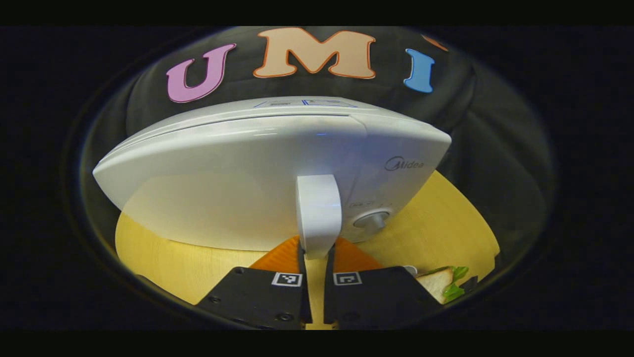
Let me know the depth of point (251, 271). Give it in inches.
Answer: 2.8
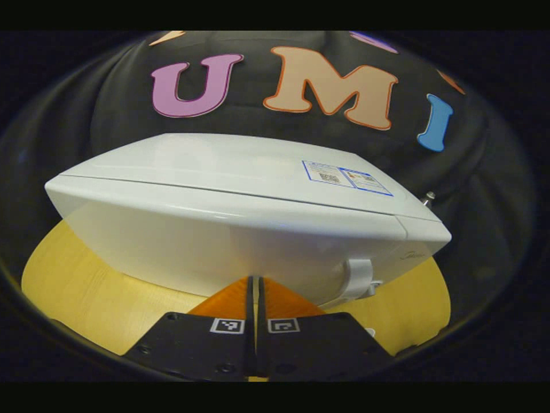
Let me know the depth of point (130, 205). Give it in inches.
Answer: 3.4
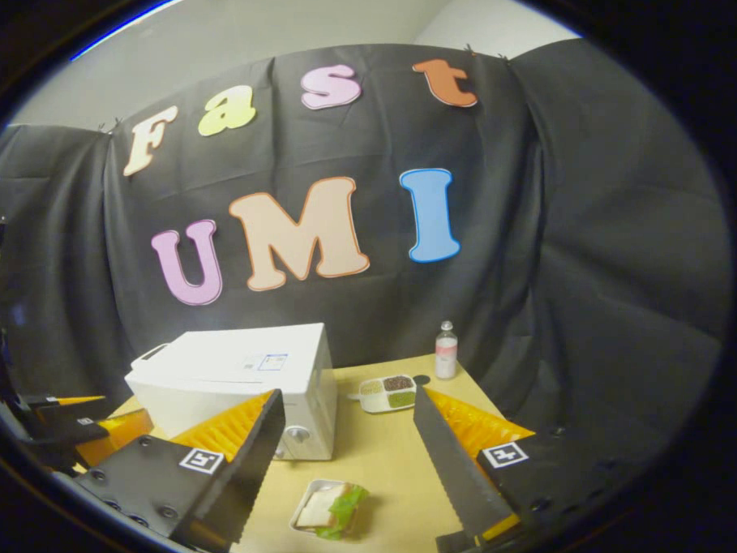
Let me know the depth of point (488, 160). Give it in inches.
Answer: 26.6
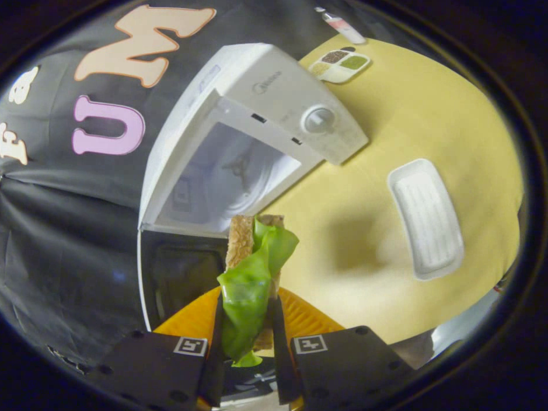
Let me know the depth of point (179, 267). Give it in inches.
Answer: 13.5
